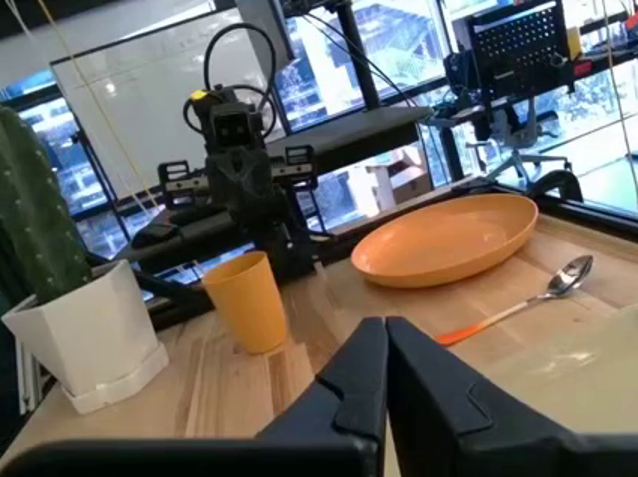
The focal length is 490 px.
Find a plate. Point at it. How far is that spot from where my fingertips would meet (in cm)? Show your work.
Where the fingertips would meet: at (391, 335), depth ≈ 10.9 cm
Plate: at (446, 237), depth ≈ 70.1 cm
Forward = object depth - fingertip depth = 70.1 - 10.9 = 59.2 cm
Right of the fingertips ≈ 13.7 cm
Down from the fingertips ≈ -4.0 cm
Total distance = sqrt(forward^2 + right^2 + down^2) = sqrt(59.2^2 + 13.7^2 + (-4.0)^2) = 60.9 cm
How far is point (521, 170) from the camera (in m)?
3.463
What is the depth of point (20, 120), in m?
0.545
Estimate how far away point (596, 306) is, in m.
0.434
